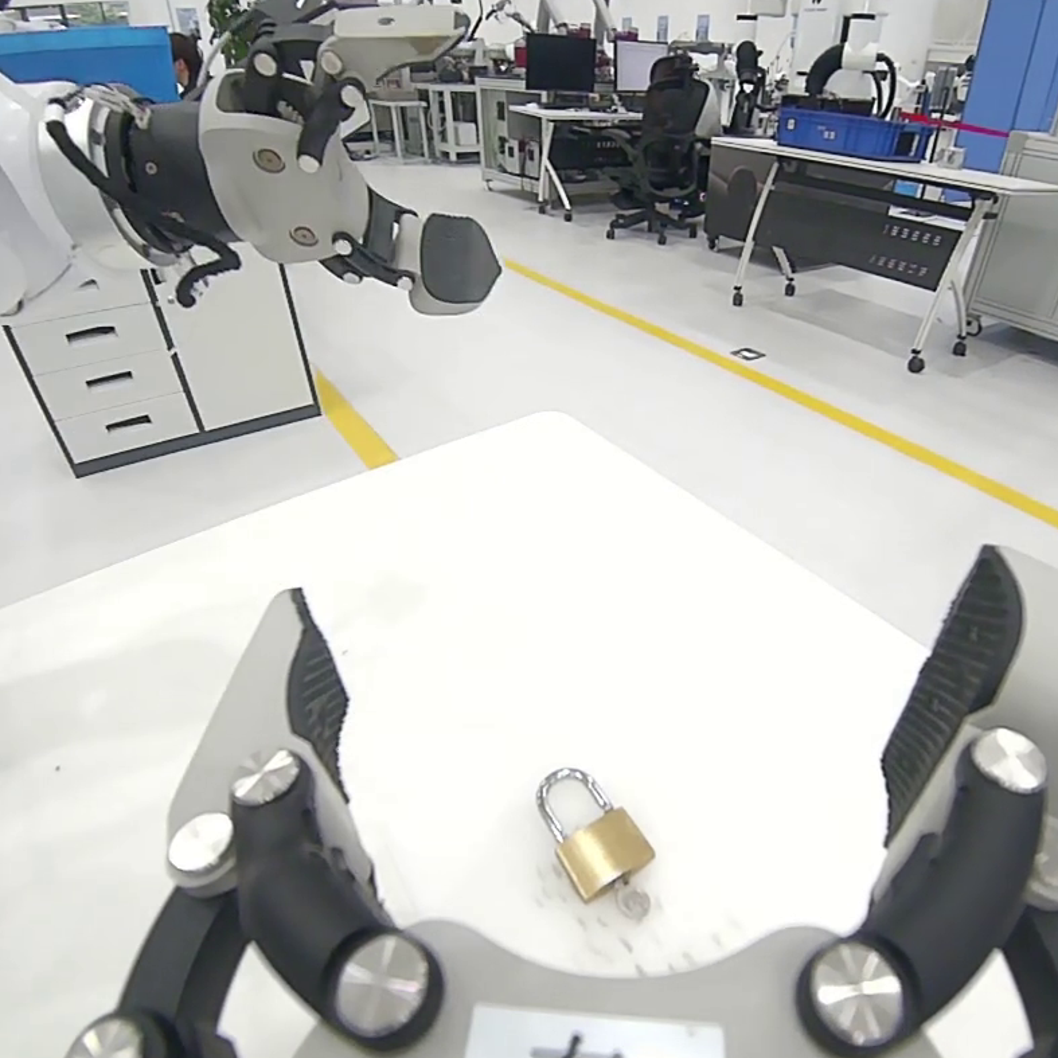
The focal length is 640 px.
Estimate the padlock at x=606, y=851's real width, not how big it looks in the image. In millimeters, please. Answer in a sentence.
The padlock at x=606, y=851 has a width of 39 millimetres.
